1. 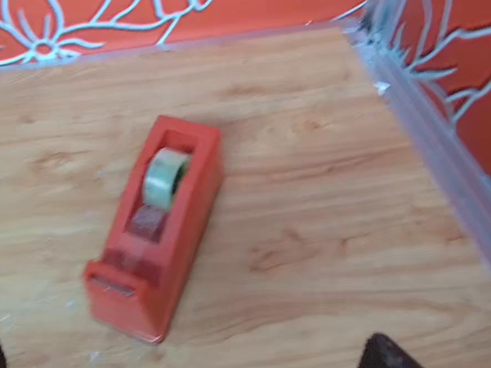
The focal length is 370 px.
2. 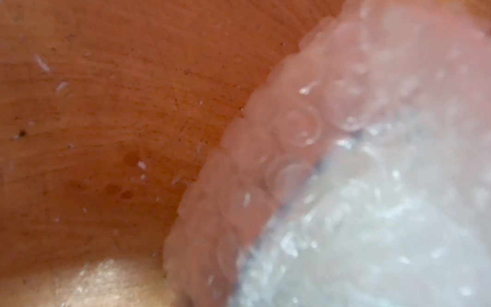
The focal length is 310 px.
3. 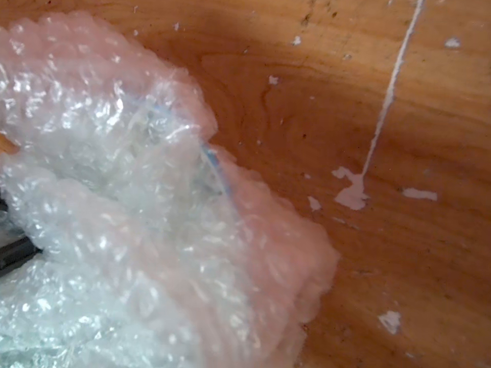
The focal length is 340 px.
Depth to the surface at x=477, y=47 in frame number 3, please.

about 145 mm

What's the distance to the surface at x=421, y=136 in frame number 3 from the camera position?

about 143 mm

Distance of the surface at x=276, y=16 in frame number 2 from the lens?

about 118 mm

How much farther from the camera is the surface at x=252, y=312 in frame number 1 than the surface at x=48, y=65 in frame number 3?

183 mm

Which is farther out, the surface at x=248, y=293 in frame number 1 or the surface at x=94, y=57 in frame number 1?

the surface at x=94, y=57 in frame number 1

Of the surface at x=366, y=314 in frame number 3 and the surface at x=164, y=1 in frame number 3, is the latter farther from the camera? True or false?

true

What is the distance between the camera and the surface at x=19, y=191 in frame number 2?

about 83 mm

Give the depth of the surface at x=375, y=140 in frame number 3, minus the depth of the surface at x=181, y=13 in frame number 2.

49 mm

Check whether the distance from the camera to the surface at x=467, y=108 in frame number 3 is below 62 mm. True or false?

false

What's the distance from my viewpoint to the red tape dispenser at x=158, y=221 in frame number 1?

about 269 mm

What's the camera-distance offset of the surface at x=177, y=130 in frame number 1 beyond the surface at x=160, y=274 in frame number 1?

about 48 mm

